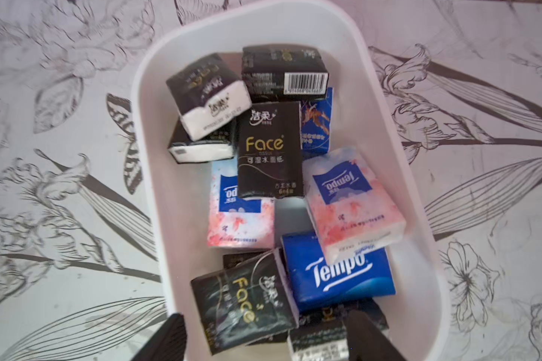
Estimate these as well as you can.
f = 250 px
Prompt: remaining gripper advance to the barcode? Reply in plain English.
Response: Around 13.1 centimeters to go.

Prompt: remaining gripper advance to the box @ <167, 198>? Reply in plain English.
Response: Around 9.0 centimeters to go.

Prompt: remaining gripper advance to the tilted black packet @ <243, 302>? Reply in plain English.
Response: Around 5.4 centimeters to go.

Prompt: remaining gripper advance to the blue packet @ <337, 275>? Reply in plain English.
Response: Around 7.2 centimeters to go.

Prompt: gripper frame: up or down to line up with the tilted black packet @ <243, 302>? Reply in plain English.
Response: Move down.

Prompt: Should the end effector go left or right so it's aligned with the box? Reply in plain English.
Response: Left, that's it.

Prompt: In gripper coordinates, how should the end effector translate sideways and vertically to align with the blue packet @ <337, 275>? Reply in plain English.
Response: Shift 5.0 centimeters to the right and 4.7 centimeters down.

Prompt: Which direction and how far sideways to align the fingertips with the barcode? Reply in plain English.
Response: Around 2.6 centimeters to the right.

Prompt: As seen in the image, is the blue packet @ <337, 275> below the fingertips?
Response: No.

